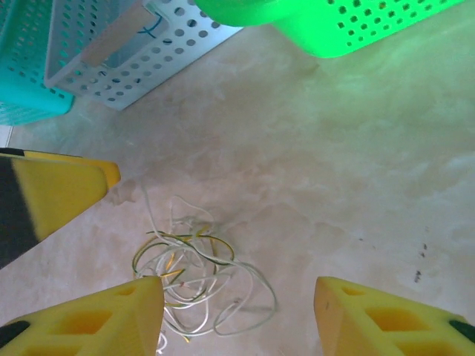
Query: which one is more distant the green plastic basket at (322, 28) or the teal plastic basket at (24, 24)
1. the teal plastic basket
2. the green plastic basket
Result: 1
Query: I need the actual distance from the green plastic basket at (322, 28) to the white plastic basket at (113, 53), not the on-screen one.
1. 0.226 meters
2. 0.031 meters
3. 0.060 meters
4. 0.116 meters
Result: 1
